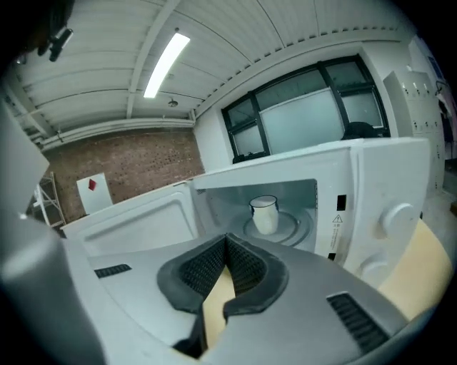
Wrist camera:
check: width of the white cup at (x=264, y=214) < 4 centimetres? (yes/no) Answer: no
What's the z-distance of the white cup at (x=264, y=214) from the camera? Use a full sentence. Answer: In camera coordinates, the white cup at (x=264, y=214) has a depth of 0.270 metres.
